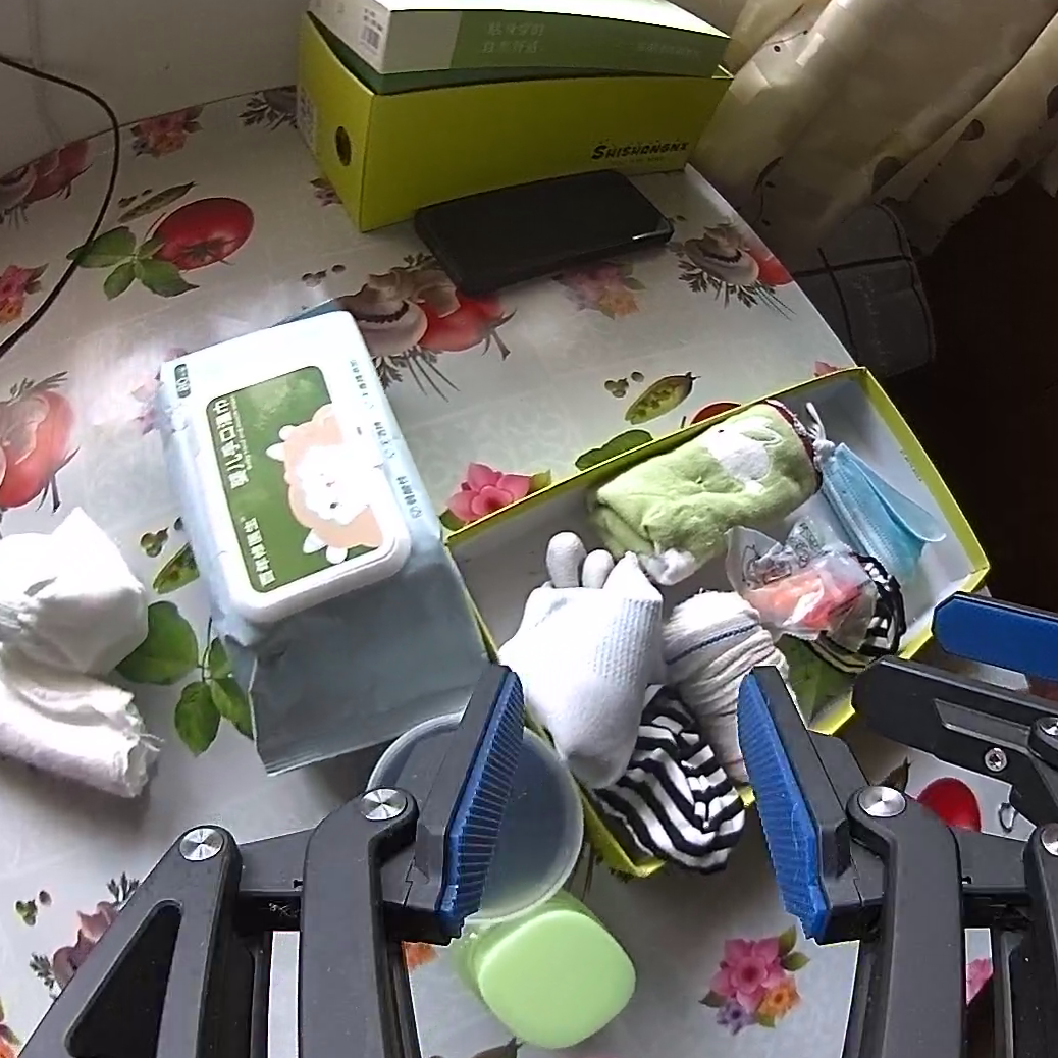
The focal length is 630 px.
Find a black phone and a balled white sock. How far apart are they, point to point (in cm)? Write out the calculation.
Black phone: at (518, 232), depth ≈ 35.0 cm
Balled white sock: at (717, 642), depth ≈ 24.7 cm
Difference in the image plane ≈ 24.7 cm
Depth difference = 35.0 - 24.7 = 10.3 cm
Total distance = sqrt(difference in the image plane^2 + depth difference^2) = sqrt(24.7^2 + 10.3^2) = 26.8 cm
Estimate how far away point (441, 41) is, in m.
0.232
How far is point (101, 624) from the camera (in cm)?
17.0
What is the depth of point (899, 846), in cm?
6.8
